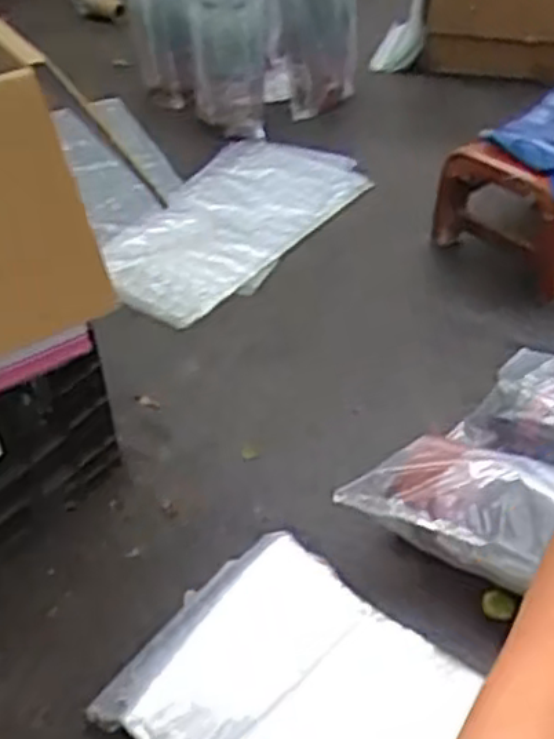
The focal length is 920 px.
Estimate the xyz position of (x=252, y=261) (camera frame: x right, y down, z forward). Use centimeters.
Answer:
(-3.7, -16.5, 139.1)

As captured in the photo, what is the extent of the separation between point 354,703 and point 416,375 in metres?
0.46

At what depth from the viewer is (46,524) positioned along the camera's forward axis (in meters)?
0.98

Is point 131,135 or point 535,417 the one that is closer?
point 535,417

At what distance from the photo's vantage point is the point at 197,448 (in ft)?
3.61

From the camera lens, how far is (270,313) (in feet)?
4.22

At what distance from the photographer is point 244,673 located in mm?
839

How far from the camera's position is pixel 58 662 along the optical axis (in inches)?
33.80

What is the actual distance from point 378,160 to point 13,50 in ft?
3.07

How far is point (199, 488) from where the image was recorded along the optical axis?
3.469 feet

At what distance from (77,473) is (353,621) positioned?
1.143 feet

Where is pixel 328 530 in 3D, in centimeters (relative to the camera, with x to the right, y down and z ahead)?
(5.6, 17.5, 100.7)

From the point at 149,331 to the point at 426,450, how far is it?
0.48 m

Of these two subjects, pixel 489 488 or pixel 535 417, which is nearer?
pixel 489 488

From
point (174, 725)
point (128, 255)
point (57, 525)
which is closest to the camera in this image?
point (174, 725)

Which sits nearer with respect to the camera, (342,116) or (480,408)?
(480,408)

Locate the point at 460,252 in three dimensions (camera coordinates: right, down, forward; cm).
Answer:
(27.4, -17.4, 136.6)

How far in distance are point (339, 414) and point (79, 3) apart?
1.72 meters

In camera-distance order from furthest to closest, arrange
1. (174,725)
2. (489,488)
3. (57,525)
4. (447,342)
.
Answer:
1. (447,342)
2. (57,525)
3. (489,488)
4. (174,725)

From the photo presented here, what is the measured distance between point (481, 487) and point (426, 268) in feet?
1.74

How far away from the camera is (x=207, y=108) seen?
1.70 meters

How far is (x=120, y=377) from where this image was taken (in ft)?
3.92

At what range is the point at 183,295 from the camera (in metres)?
1.33
